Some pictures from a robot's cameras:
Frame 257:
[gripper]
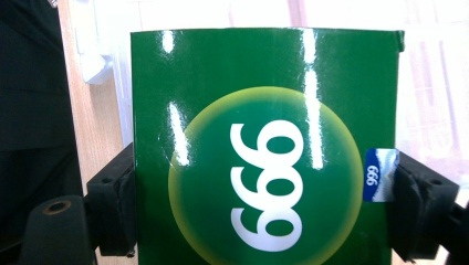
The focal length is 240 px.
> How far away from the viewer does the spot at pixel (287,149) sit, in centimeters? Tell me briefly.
7cm from the camera.
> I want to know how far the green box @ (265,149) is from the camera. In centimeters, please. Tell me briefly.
7cm from the camera.
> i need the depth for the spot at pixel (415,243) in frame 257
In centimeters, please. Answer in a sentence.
It's roughly 7cm from the lens.
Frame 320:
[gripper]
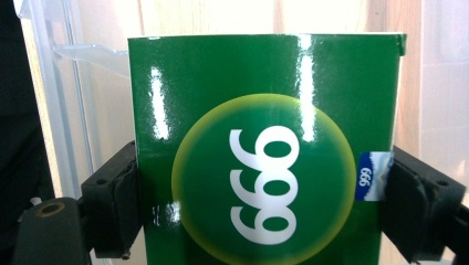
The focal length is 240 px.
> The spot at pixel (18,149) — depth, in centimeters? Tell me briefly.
Around 21cm.
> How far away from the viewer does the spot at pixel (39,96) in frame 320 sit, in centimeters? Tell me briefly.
Around 16cm.
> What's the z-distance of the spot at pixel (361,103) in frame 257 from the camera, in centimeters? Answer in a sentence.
That's 7cm.
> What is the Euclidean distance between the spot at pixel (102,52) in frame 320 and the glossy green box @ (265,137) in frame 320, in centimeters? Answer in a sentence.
My estimate is 15cm.
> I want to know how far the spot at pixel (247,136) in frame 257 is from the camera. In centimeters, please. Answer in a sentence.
The camera is 7cm from the spot at pixel (247,136) in frame 257.
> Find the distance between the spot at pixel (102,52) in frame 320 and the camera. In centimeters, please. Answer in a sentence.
The spot at pixel (102,52) in frame 320 sits about 16cm away.
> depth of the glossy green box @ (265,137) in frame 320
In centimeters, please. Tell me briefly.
7cm.
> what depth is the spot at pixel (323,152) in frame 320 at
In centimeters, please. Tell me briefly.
About 7cm from the camera.
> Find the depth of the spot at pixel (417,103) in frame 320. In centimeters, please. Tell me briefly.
20cm.
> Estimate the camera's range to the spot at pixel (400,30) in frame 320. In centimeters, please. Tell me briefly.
Close to 19cm.
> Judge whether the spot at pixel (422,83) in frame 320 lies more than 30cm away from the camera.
No.
